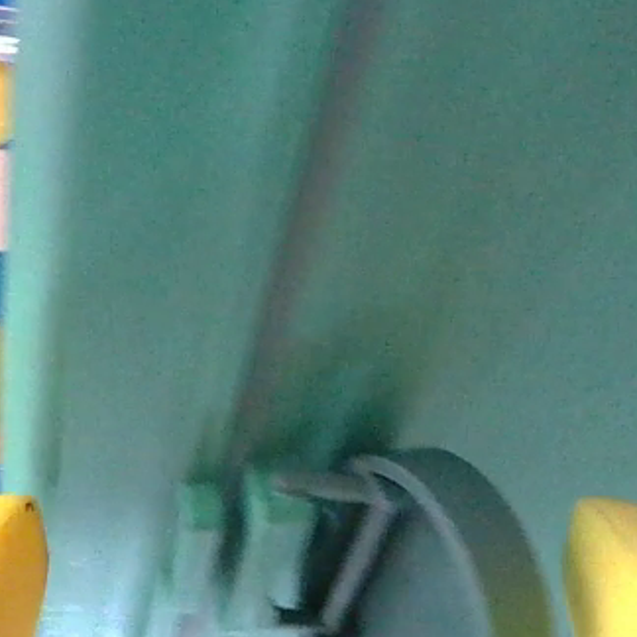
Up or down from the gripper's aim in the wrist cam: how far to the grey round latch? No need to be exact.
10 mm down.
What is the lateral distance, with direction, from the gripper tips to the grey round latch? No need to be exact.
15 mm right.
